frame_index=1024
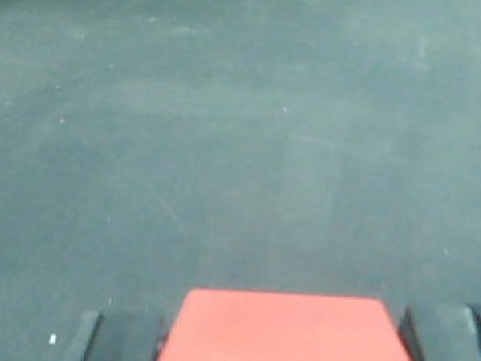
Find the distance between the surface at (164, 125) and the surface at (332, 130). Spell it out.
sixteen centimetres
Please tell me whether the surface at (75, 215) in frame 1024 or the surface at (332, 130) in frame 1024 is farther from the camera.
the surface at (332, 130) in frame 1024
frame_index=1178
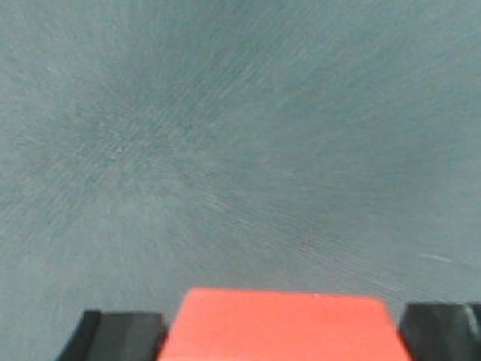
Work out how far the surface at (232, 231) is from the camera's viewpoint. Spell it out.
twenty-six centimetres
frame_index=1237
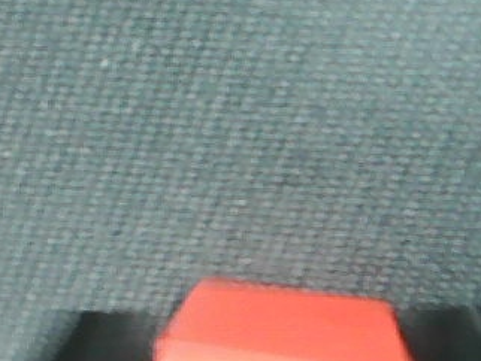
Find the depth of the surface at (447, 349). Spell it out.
ten centimetres
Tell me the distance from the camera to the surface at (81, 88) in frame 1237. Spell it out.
twelve centimetres
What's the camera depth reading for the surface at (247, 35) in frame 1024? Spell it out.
eighty-six centimetres
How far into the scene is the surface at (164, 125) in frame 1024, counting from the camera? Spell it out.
sixty-nine centimetres
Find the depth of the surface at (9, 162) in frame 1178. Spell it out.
twenty-seven centimetres
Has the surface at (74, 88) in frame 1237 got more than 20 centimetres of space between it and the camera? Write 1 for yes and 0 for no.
0
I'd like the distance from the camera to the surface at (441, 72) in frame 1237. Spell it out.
eleven centimetres
